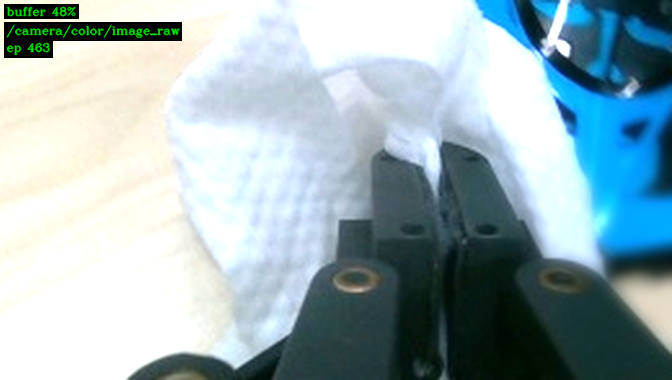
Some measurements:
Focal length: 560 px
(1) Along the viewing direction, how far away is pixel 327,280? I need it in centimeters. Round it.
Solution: I'd say 7 centimetres.
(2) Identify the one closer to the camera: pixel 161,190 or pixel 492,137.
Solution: Pixel 492,137.
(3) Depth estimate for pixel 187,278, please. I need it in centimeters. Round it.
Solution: I'd estimate 11 centimetres.
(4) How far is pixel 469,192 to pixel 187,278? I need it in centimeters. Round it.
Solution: 6 centimetres or so.
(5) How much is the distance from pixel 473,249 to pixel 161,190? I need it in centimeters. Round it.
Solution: I'd say 7 centimetres.
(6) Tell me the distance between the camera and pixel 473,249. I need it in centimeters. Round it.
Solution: Pixel 473,249 sits about 7 centimetres away.
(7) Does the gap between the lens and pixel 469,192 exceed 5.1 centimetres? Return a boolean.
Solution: True
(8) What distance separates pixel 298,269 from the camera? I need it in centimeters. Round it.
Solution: It's 9 centimetres away.
